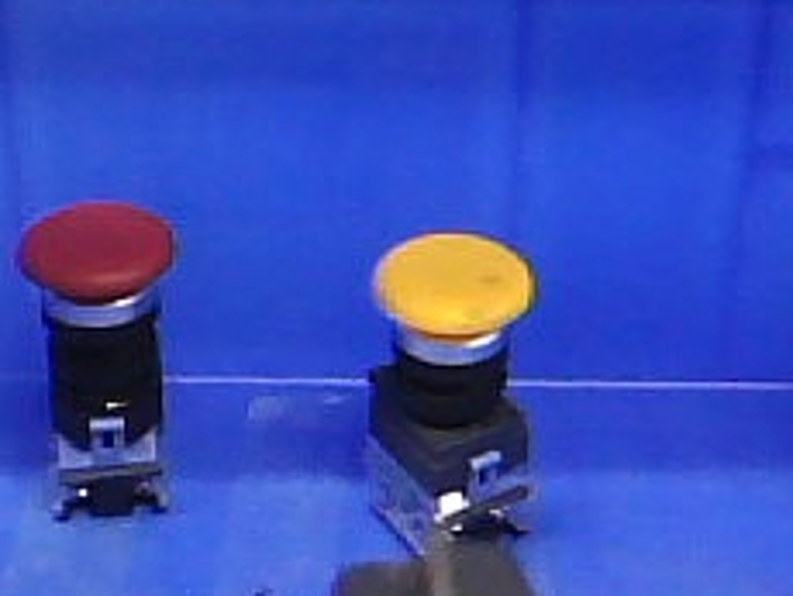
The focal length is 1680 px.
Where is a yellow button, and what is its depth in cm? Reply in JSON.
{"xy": [449, 284], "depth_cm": 39.3}
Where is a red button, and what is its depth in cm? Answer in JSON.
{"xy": [98, 253], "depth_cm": 40.5}
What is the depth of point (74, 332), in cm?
40.4
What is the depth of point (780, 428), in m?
0.467
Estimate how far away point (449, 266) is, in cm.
39.8
